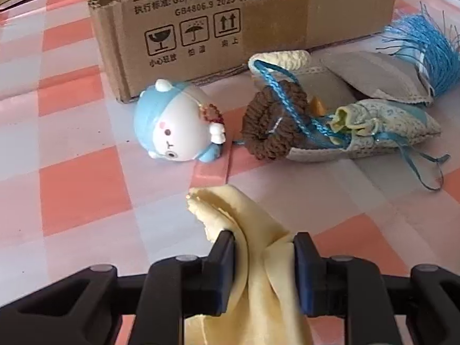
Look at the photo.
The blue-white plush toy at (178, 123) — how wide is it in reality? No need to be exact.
5 cm
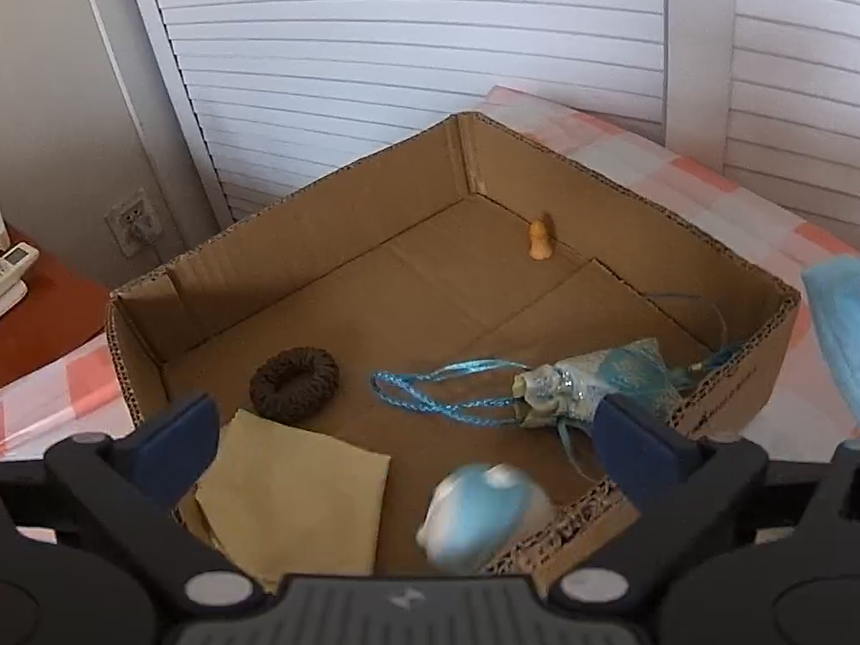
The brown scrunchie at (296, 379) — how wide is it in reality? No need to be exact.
5 cm
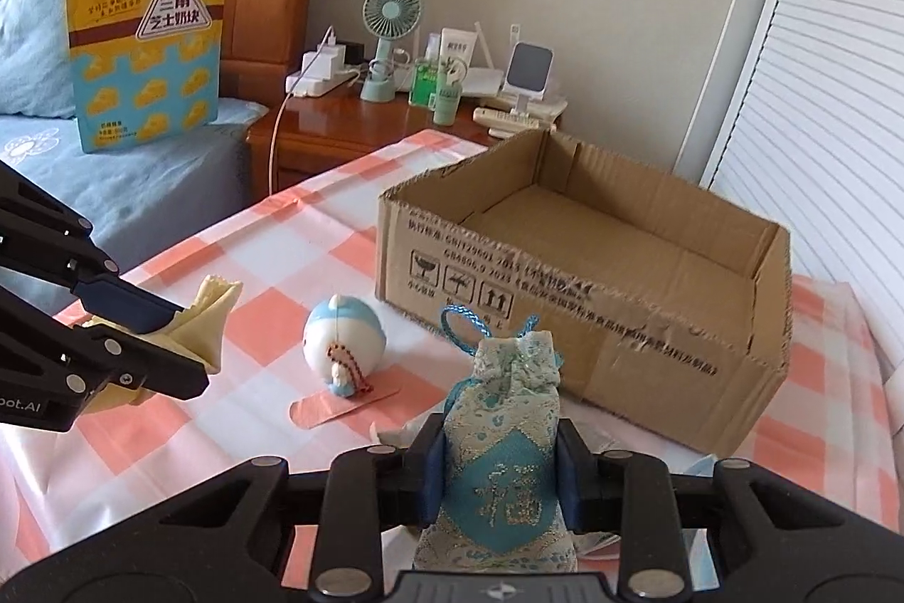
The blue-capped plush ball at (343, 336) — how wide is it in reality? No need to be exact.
4 cm
